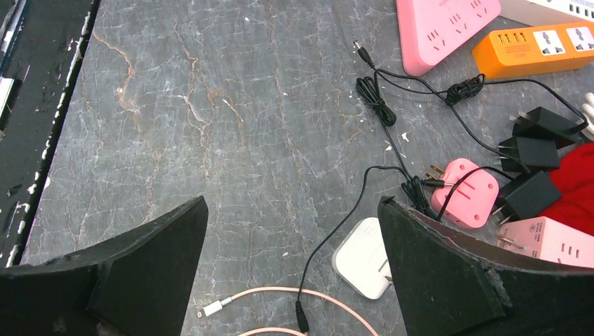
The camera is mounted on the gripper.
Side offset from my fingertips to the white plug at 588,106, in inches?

13.1 in to the right

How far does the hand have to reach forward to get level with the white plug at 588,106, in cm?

18.9 cm

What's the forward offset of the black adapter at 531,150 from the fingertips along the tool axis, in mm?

139 mm

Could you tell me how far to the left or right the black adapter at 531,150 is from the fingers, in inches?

10.1 in to the right

